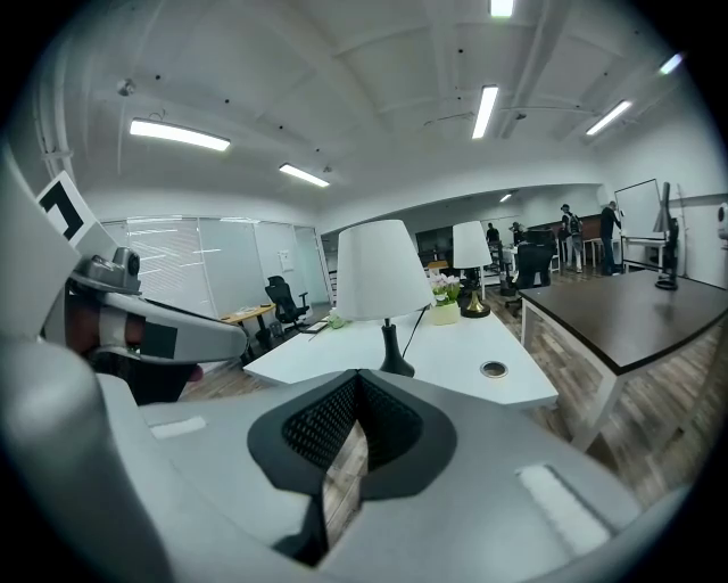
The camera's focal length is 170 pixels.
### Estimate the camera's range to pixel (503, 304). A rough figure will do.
229 centimeters.

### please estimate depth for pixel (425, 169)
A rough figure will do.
318 centimeters.

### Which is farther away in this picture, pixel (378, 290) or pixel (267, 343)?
Pixel (267, 343).

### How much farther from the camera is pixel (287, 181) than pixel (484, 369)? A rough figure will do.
318 centimeters.

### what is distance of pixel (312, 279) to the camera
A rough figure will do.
439 centimeters.

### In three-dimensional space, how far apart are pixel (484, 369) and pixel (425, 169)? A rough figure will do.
407 centimeters.

